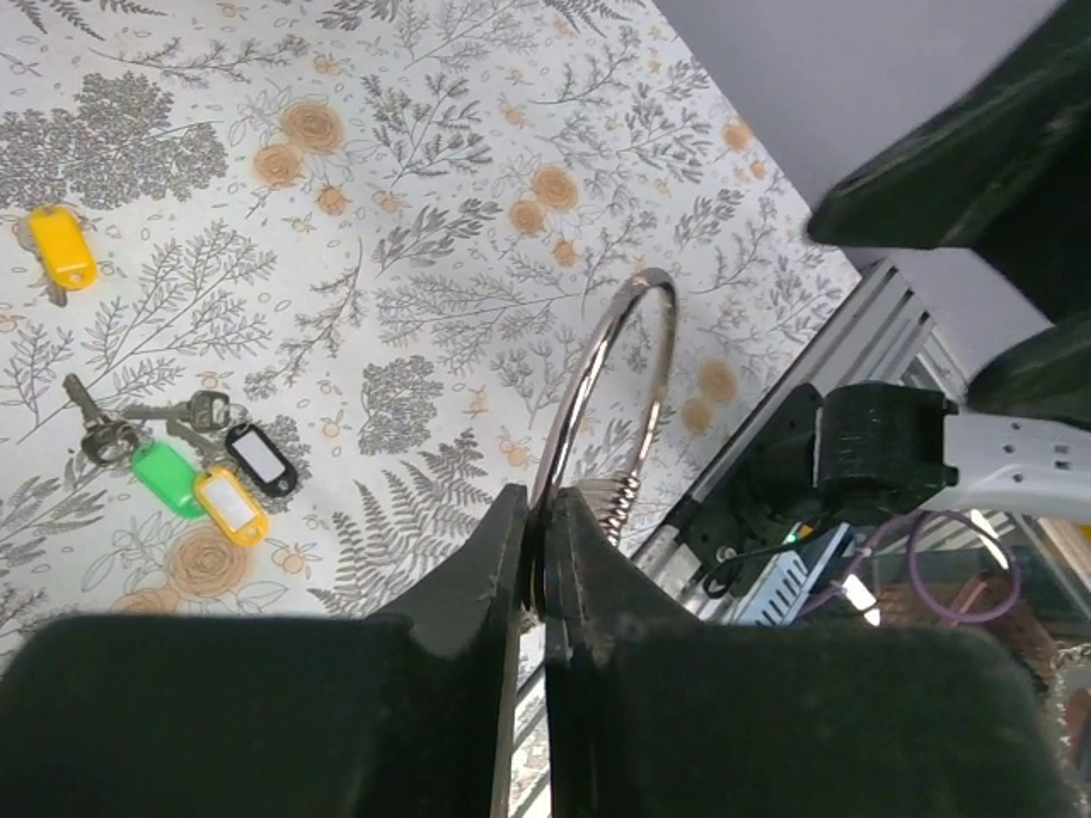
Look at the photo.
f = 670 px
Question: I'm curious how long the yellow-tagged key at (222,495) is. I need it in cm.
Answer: 4.7

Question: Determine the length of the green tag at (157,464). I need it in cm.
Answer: 4.0

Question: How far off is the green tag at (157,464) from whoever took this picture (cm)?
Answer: 35.4

